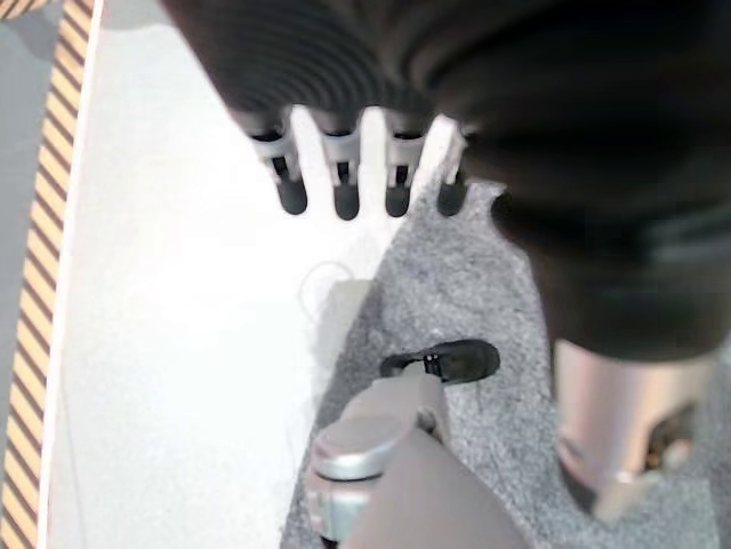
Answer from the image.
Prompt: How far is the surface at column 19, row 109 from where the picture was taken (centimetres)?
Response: I'd say 72.8 centimetres.

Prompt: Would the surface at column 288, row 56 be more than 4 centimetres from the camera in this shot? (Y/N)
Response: Y

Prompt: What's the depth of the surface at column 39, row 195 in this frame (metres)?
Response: 0.703 metres.

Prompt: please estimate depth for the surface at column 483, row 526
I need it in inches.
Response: That's 6.3 inches.

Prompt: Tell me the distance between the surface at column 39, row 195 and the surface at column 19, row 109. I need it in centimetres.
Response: roughly 20.0 centimetres

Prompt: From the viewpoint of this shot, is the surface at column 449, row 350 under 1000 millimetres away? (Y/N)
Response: Y

